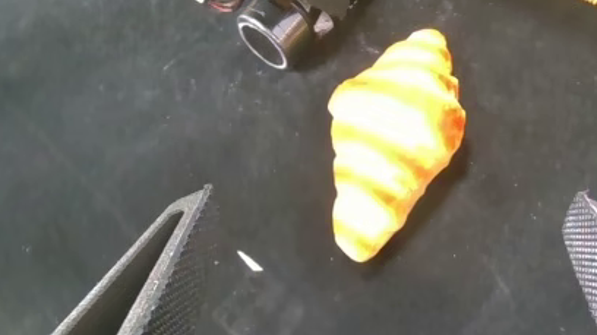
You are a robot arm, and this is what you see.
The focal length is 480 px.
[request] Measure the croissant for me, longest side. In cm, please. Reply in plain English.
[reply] Tip to tip, the croissant measures about 11.7 cm.
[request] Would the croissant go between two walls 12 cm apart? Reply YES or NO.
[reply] YES
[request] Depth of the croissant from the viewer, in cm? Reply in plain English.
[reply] The croissant appears at a camera distance of 26.9 cm.
